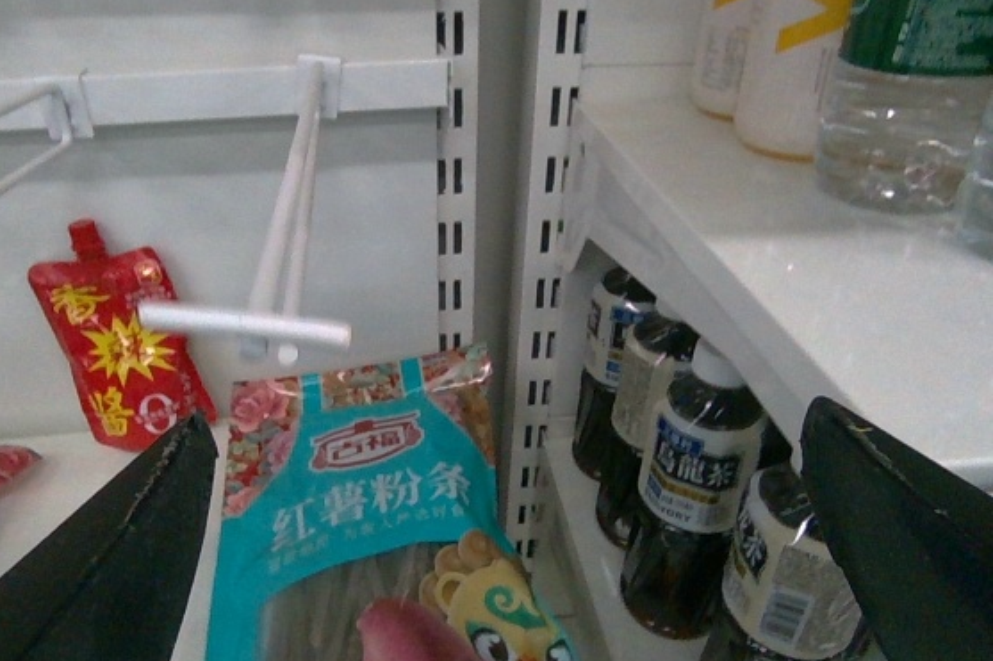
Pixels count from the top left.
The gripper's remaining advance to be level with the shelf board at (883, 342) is 122 mm.
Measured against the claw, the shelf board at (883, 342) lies right.
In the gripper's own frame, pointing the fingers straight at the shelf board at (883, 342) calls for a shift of 143 mm to the right and 70 mm down.
